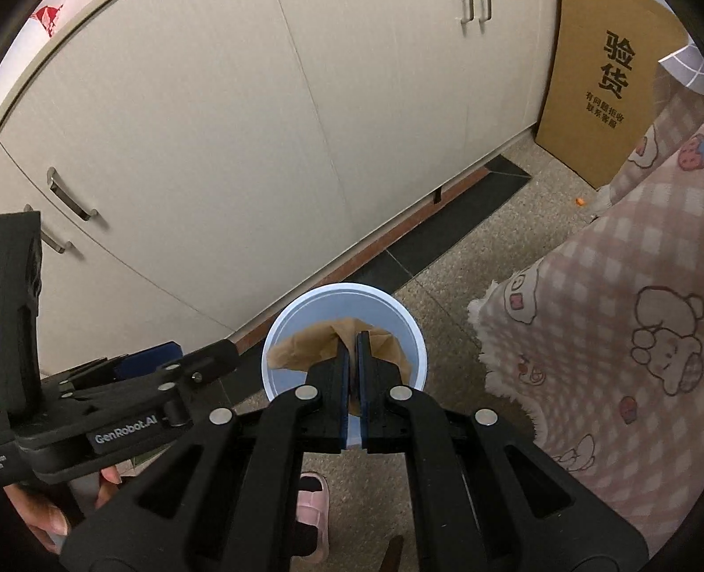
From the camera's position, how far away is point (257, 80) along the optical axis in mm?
258

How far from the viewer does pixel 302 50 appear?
0.253 metres

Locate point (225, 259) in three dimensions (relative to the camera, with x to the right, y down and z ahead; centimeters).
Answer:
(-23.0, -4.5, 46.0)

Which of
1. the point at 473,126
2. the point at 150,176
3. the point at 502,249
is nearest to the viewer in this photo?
the point at 150,176

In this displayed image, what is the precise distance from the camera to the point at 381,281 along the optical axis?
28.09 inches

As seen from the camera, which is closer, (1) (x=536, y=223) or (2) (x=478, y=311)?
(2) (x=478, y=311)

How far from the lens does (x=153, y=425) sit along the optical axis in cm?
7.0

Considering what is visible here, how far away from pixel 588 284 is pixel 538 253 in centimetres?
65.6

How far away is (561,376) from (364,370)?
240 mm

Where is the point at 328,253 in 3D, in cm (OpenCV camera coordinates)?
(-5.6, -7.6, 63.9)

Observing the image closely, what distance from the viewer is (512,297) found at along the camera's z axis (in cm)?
22.3

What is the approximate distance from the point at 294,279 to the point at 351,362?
1.774ft

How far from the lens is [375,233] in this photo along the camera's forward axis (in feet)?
2.295

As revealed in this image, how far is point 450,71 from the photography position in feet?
1.306

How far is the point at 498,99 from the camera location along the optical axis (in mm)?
542

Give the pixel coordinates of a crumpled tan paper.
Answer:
[330,348]

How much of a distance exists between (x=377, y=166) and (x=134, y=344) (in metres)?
0.641

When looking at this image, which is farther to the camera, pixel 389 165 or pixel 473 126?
pixel 473 126
